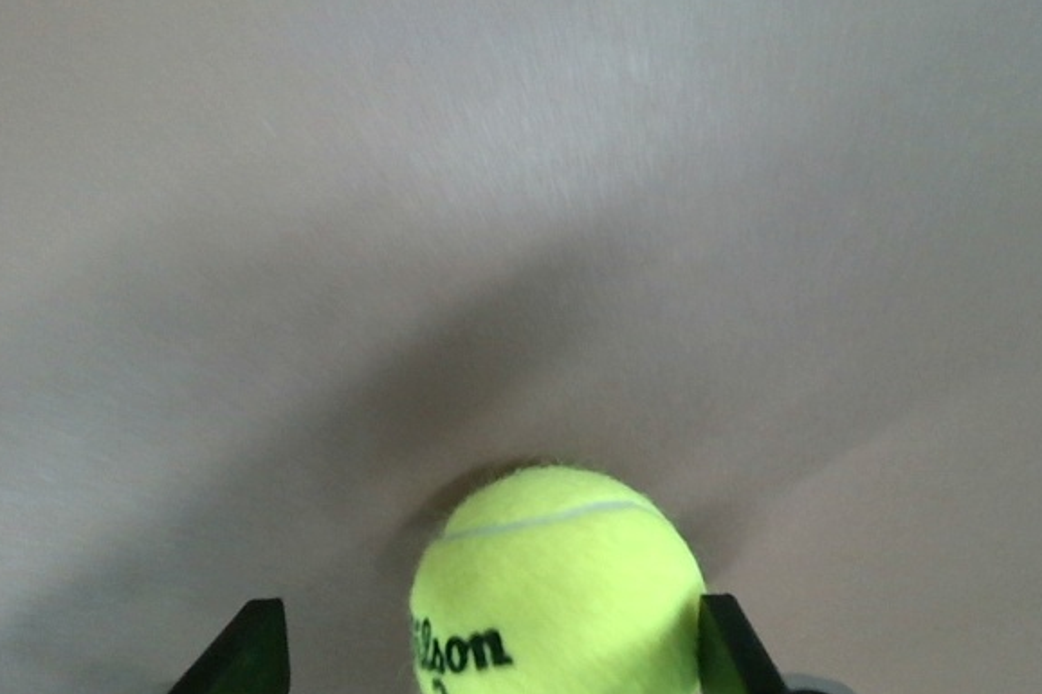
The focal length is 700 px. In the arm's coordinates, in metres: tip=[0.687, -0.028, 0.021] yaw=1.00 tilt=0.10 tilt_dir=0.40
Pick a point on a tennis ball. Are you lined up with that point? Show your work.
Tennis ball: at (557, 588)
Going straight down, the gripper lands at: (493, 610)
Gap right in the picture ≈ 0.011 m
Gap up in the picture ≈ 0.019 m
Picture right, in the arm's axes = (cos(yaw), sin(yaw)) = (cos(1.00), sin(1.00)) = (0.540, 0.841)
Picture up, in the arm's axes = (-sin(yaw), cos(yaw)) = (-0.841, 0.540)
Move = gap right · picture right + gap up · picture up = 0.011 · (0.540, 0.841) + 0.019 · (-0.841, 0.540) = (-0.010, 0.020) m
Goal = tip + move = (0.687, -0.028) + (-0.010, 0.020) = (0.677, -0.008) m
Length of the move = √((-0.010)² + 0.020²) = 0.022 m
Lined up (within 0.02 m)? 0.022 ≥ 0.02, so no
